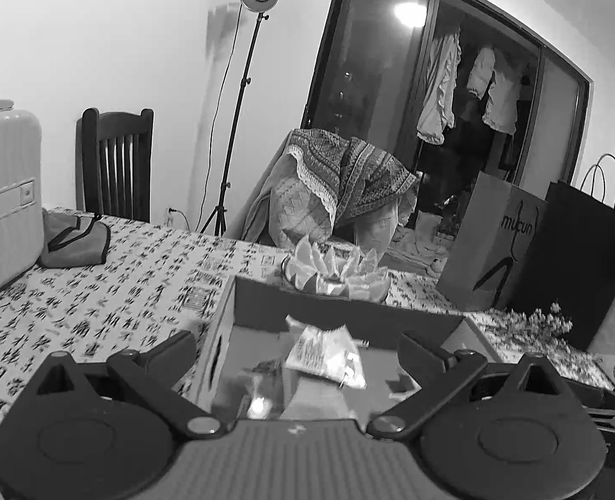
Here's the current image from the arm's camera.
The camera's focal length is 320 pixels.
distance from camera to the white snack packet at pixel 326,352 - 23.3 centimetres
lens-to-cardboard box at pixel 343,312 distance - 38.6 centimetres
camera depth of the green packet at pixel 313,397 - 19.0 centimetres
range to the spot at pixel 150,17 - 72.0 centimetres
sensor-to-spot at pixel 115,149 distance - 77.9 centimetres
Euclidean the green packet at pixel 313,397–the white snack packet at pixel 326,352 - 4.7 centimetres
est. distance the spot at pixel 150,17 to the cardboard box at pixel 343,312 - 104.5 centimetres
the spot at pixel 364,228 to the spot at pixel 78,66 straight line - 111.3 centimetres
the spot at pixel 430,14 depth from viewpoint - 154.8 centimetres
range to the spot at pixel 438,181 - 299.4 centimetres
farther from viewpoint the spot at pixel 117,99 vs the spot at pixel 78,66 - The spot at pixel 117,99
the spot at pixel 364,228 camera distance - 124.5 centimetres
